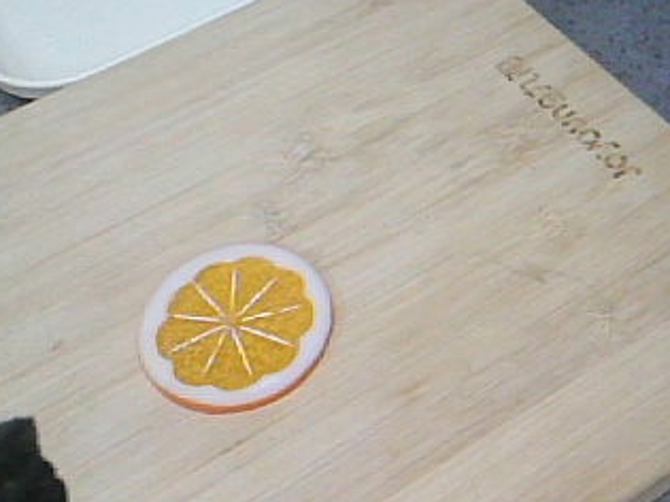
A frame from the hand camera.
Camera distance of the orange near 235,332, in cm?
30

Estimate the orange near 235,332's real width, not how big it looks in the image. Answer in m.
0.06

